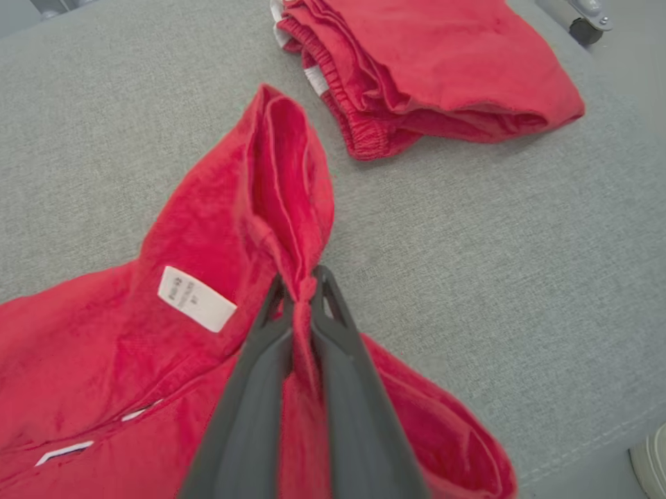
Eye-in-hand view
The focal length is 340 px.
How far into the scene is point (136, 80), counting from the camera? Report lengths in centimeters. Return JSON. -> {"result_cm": 23}
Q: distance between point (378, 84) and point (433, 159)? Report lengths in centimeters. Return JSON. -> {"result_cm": 6}
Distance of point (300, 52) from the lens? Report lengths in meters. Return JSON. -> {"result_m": 0.25}
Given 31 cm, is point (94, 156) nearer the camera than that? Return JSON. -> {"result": true}
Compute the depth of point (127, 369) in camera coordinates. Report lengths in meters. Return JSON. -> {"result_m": 0.15}
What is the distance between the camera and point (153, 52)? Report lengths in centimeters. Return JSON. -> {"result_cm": 25}
